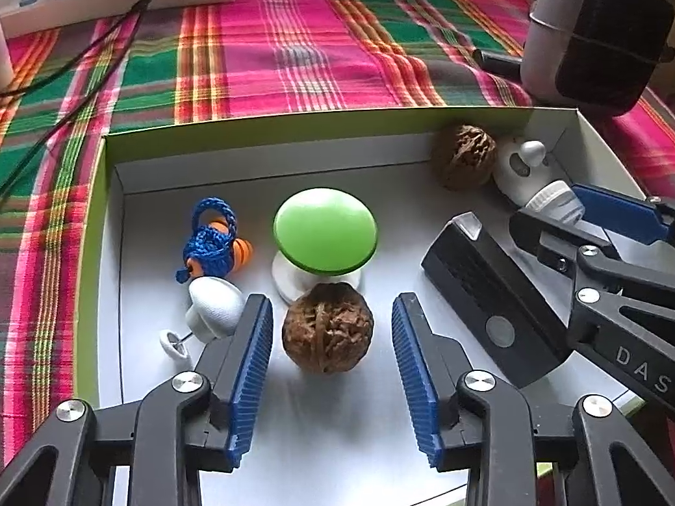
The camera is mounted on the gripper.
[request] To grasp the walnut at (325, 334), what opening width is needed? [centimetres] Reply in plain English.
[reply] It's about 2.7 cm across.
[request] Checking: how far is the walnut at (325, 334) from my camera right now? [centimetres] Reply in plain English.
[reply] Maybe 11.2 cm.
